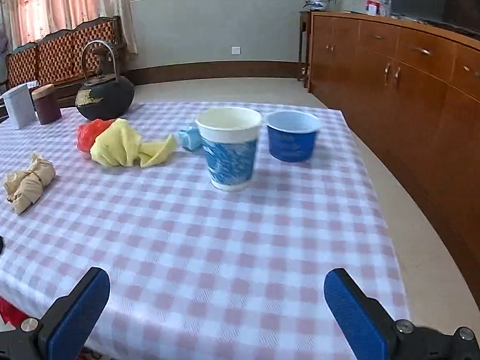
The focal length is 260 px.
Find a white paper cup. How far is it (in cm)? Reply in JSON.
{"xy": [228, 130], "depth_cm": 25.6}
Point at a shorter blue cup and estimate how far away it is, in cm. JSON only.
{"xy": [284, 143], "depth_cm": 33.8}
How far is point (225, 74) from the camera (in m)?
2.52
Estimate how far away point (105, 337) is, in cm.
18.4
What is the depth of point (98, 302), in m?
0.09
